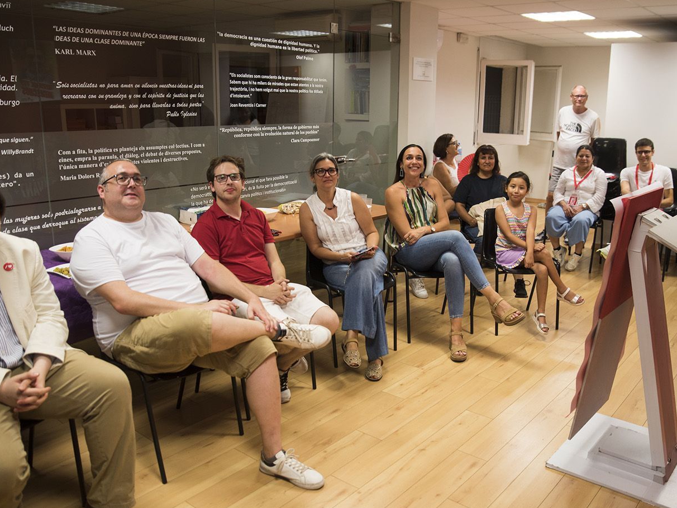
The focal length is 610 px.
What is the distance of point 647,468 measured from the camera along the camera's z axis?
8.10 ft

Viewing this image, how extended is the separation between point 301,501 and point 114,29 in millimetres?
2845

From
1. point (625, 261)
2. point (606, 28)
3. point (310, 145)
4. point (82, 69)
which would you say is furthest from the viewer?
point (606, 28)

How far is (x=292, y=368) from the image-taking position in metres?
3.53

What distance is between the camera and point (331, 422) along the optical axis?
299 cm

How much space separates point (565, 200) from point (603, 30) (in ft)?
9.64

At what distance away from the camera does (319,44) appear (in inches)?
196

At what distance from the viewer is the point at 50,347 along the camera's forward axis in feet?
7.17

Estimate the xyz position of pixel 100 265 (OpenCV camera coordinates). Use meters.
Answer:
(-0.95, 0.04, 2.48)

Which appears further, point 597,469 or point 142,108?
point 142,108

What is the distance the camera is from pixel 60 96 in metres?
3.39

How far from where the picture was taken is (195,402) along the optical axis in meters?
3.23

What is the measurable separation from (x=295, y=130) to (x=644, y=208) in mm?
3147

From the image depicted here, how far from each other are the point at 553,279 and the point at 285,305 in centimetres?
213

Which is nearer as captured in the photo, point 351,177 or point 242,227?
point 242,227

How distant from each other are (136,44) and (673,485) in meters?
3.66

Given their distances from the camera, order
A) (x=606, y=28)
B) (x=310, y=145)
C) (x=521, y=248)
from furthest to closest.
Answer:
(x=606, y=28) > (x=310, y=145) > (x=521, y=248)

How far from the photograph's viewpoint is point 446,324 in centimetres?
437

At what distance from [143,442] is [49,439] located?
435mm

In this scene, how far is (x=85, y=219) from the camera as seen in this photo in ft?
11.9

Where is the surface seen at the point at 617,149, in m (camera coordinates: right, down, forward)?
(3.11, -1.17, 6.59)

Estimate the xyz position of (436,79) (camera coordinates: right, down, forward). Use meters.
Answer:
(1.24, -2.21, 7.61)
